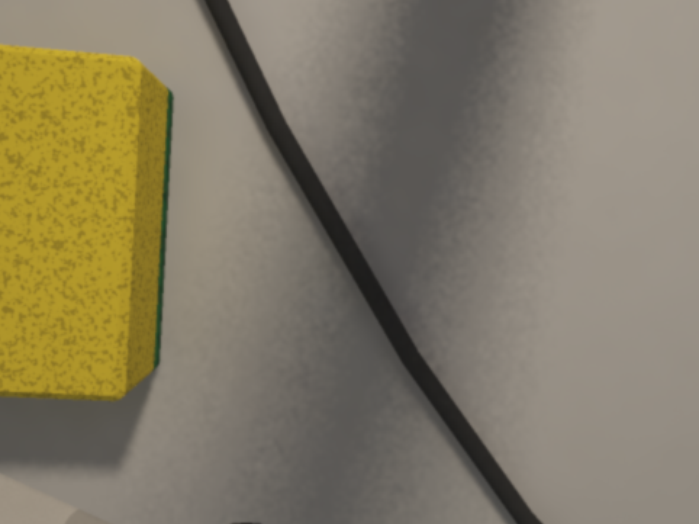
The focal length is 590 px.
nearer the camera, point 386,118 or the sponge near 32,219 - the sponge near 32,219
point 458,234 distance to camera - 190 millimeters
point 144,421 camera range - 188 millimeters
